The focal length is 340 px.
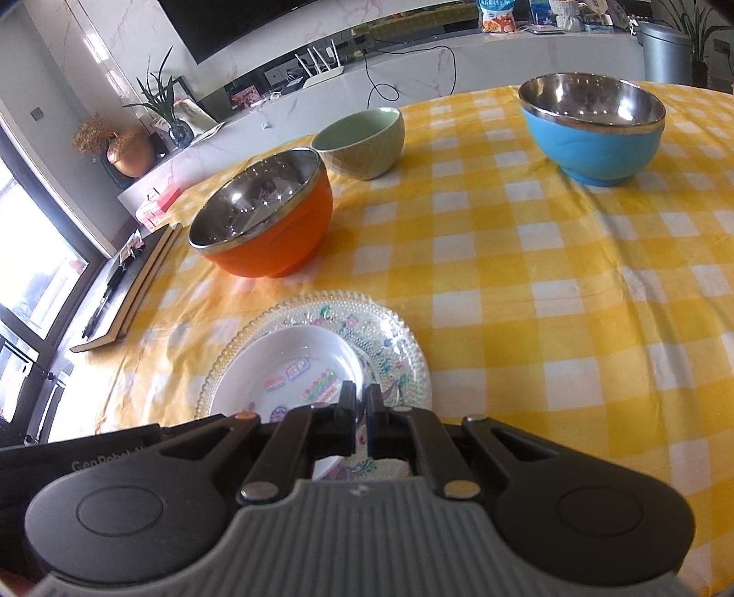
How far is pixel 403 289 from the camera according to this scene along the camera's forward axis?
0.228 m

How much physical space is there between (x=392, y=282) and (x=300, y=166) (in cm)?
13.6

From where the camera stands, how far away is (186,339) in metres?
0.288

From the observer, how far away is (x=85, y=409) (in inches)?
11.70

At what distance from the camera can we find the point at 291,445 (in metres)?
0.074

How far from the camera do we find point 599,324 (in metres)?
0.158

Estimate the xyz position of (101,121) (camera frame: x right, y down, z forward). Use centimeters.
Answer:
(-172.0, -124.7, 152.4)

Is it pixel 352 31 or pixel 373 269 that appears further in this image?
pixel 352 31

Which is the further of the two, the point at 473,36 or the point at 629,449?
the point at 473,36

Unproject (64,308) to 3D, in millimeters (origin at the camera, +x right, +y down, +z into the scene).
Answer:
(-2085, -15, 1753)

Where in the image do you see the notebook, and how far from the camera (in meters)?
(132,285), 0.369 meters

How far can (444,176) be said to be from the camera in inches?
11.53

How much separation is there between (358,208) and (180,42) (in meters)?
1.885

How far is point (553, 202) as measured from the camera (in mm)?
225

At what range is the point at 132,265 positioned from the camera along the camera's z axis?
0.413 meters

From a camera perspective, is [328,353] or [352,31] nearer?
[328,353]

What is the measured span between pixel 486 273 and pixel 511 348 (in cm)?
5.8

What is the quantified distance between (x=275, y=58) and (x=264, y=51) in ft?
0.233
